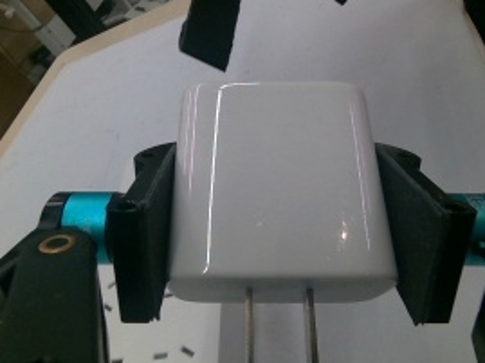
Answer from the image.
What does the small white charger block measure across? Reply in plain English.
Probably around 4.8 centimeters.
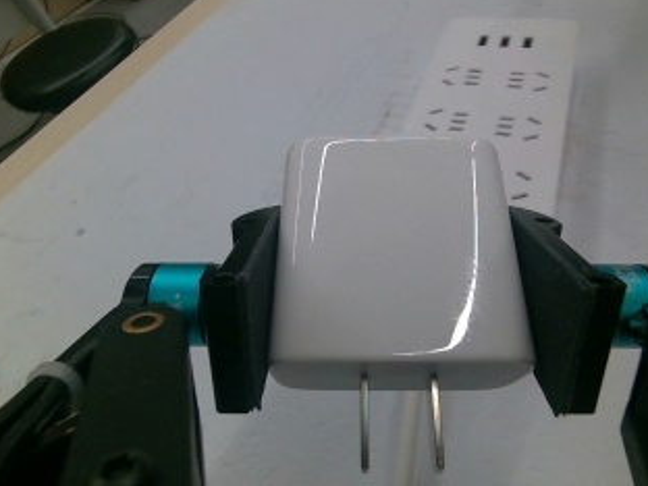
What does the glossy white plastic charger block at 401,304 measure across? Reply in plain English.
Probably around 4.9 centimeters.
